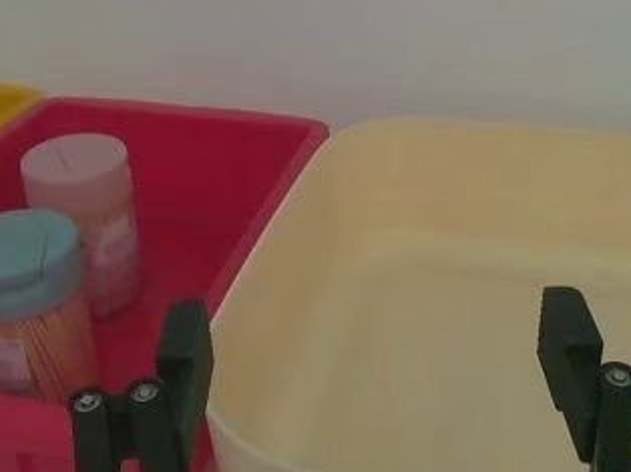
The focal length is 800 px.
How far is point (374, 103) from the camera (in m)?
0.555
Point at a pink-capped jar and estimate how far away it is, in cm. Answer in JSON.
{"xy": [77, 173], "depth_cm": 36.8}
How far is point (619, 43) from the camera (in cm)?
50.1
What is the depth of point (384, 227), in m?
0.451
